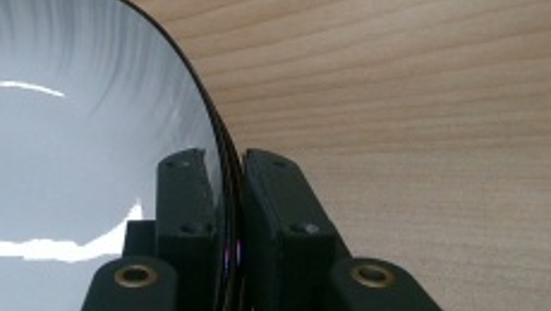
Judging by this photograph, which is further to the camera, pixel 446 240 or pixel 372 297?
pixel 446 240

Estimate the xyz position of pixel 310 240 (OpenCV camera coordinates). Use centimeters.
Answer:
(0.4, 1.2, 7.4)

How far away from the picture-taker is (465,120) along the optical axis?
16.0 cm

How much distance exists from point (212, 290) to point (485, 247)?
0.298 feet

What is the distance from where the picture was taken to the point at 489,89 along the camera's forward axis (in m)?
0.165

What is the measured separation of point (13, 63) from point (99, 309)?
127 millimetres

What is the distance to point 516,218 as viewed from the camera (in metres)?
0.144

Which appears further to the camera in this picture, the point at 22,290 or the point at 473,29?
the point at 473,29

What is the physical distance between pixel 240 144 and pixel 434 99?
0.059m

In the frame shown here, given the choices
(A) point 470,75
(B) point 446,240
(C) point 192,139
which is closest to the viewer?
(C) point 192,139

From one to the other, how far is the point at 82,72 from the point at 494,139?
12.0 centimetres

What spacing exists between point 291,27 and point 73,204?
0.317 feet

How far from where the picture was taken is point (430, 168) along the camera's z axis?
0.154 metres

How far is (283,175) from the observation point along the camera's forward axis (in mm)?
92

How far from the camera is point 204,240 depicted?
72 mm

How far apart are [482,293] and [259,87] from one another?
8.8 centimetres

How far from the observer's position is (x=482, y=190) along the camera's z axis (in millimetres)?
149

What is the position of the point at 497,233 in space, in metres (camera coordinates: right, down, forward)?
(0.055, 0.020, 0.143)

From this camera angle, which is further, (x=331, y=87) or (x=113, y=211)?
(x=331, y=87)

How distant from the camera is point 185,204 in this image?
0.080 meters

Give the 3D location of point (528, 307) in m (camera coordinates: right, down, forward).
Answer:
(0.058, 0.036, 0.133)

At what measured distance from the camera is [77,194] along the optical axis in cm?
14.6

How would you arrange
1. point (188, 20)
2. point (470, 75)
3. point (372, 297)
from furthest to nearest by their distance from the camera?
point (188, 20)
point (470, 75)
point (372, 297)
